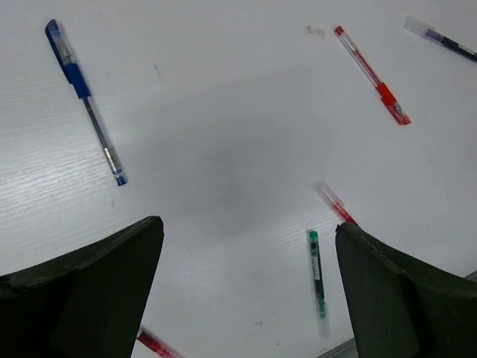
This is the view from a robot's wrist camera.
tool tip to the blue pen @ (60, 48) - 0.247 m
